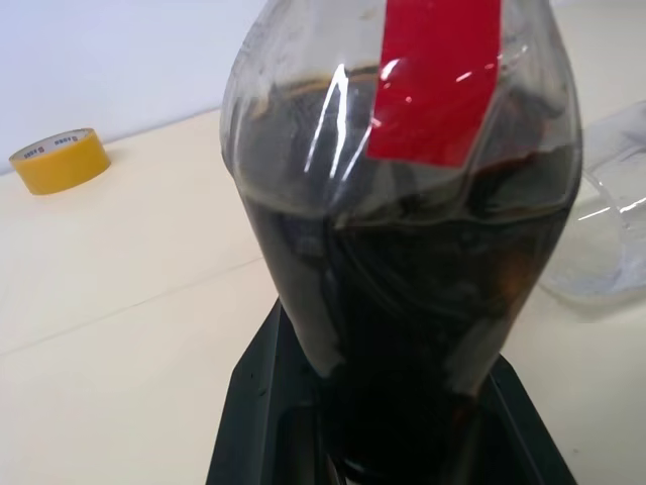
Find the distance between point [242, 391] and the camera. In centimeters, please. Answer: 6.2 cm.
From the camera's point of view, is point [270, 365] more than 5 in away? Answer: No.
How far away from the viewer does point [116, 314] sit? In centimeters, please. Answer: 21.1 cm.
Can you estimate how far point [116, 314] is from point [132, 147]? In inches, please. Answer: 12.5 in.
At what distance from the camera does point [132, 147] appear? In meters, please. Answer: 0.466 m.
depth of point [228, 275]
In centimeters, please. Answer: 22.3 cm.
